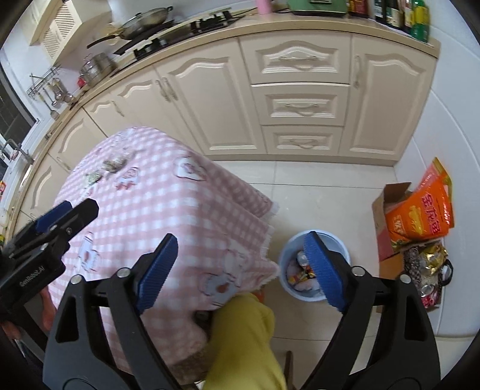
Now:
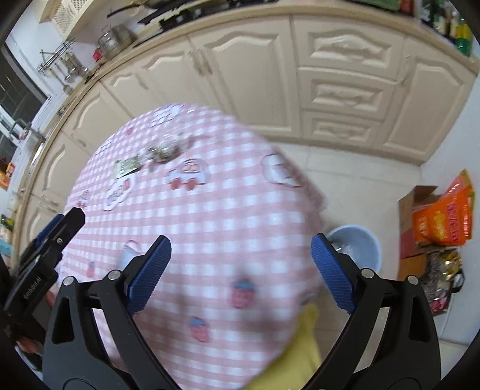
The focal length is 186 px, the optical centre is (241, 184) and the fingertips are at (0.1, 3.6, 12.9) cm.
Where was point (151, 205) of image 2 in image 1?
[103, 203]
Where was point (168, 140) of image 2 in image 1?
[120, 155]
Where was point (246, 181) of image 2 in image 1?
[161, 178]
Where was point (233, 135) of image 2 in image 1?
[161, 146]
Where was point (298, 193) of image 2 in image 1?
[197, 185]
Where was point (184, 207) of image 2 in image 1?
[121, 202]
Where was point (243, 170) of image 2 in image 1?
[161, 171]
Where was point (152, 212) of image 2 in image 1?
[103, 209]
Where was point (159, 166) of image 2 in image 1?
[112, 175]
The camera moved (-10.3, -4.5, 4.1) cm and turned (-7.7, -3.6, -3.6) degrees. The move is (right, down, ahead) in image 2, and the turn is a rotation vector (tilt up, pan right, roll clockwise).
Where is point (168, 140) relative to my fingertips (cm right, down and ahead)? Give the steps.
Match in image 1: (120, 155)
Lens distortion: too large to triangulate
Depth by eye: about 28.5 cm
Right of the camera: about -12.1 cm
Down from the camera: about -7.4 cm
Offset = (right, down, depth) - fingertips = (-12.1, -7.4, 28.5) - (0.1, 3.6, 12.9) = (-12.2, -11.0, 15.6) cm
Between the fingers? no
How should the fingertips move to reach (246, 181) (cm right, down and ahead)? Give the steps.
Match in image 1: (161, 178)
Lens distortion: too large to triangulate
Depth by eye: about 21.0 cm
Right of the camera = (x - centre x) * depth / focal length = (246 - 241) * 21.0 / 186 = 0.6 cm
Down from the camera = (y - centre y) * depth / focal length = (181 - 184) * 21.0 / 186 = -0.3 cm
Offset = (right, down, depth) - fingertips = (0.6, -0.3, 21.0) - (0.1, 3.6, 12.9) = (0.5, -3.9, 8.1) cm
Between the fingers? no
